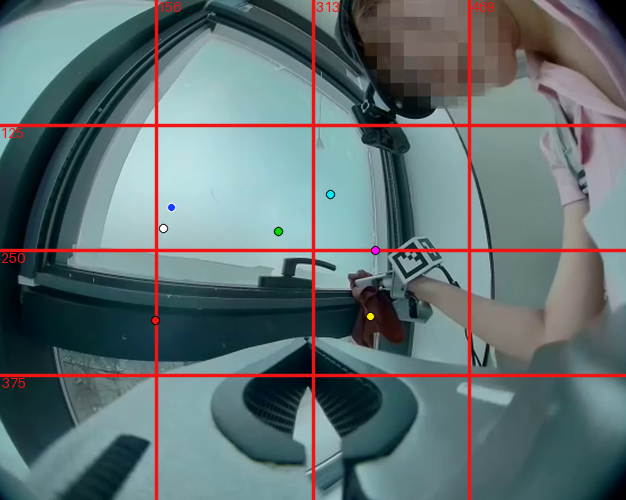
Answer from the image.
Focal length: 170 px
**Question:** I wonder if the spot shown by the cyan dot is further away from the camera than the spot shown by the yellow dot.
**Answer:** yes

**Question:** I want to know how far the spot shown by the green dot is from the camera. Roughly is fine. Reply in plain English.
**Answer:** Maybe 363 mm.

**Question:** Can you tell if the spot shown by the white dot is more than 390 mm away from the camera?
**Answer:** no

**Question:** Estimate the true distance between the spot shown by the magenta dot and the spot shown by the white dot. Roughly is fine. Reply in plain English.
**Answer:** About 616 mm apart.

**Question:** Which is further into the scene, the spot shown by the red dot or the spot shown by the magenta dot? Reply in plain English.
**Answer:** The spot shown by the magenta dot is more distant.

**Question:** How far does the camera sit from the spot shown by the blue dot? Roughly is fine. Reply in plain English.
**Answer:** About 229 mm from the camera.

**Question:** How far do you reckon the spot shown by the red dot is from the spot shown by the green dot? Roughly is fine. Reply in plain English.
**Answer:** They're about 275 mm apart.

